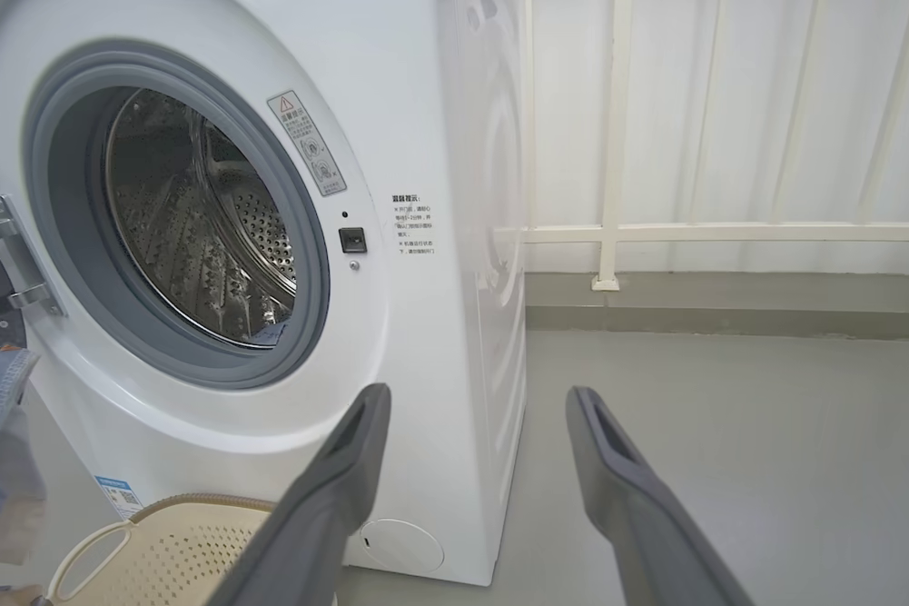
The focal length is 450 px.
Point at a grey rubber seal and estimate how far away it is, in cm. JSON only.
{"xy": [91, 81], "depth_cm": 34.2}
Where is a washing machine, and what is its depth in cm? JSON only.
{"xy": [127, 226], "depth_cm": 50.1}
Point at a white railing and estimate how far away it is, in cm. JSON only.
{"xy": [862, 228], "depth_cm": 96.3}
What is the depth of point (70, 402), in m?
0.523
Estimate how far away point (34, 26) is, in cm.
33.0
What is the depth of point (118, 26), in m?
0.318
